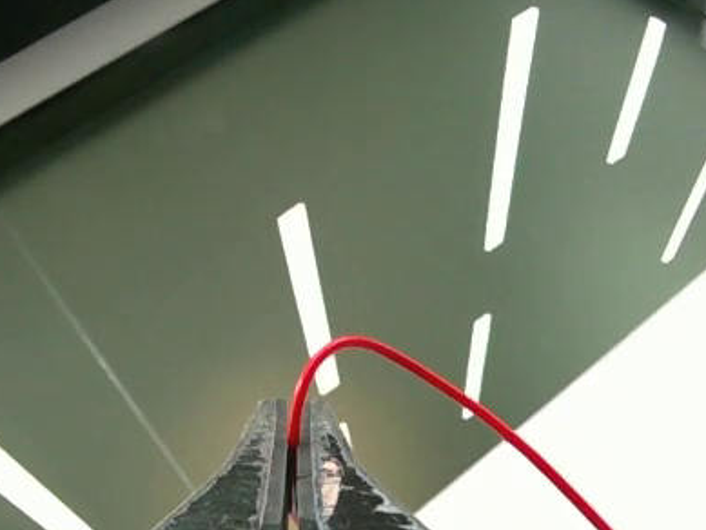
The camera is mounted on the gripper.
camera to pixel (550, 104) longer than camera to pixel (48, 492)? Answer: yes
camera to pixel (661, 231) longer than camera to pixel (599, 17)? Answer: no
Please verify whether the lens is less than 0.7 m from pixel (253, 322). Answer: no
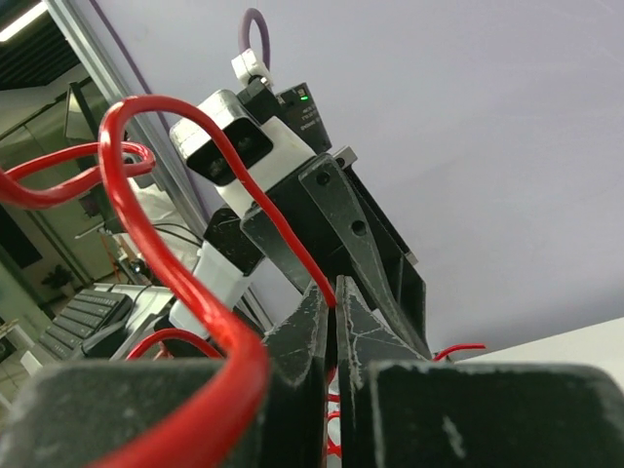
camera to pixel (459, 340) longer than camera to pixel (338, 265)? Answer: yes
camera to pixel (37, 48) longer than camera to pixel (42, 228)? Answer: no
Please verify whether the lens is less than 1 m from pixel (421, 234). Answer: yes
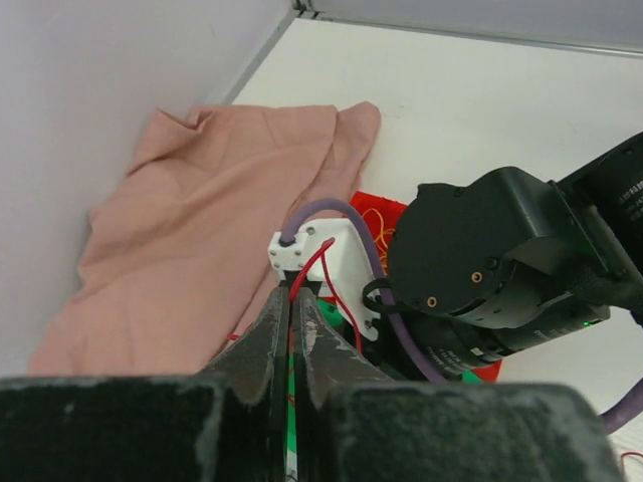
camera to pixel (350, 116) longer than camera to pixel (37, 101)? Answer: yes
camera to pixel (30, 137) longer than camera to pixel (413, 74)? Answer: no
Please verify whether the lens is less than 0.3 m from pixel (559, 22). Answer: no
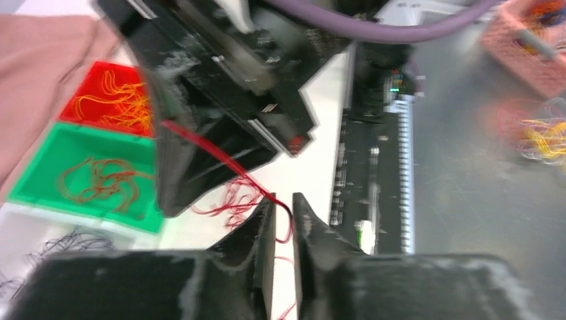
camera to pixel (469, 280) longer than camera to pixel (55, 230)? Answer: no
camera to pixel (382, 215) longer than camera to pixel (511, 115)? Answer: no
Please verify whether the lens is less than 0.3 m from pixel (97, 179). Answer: no
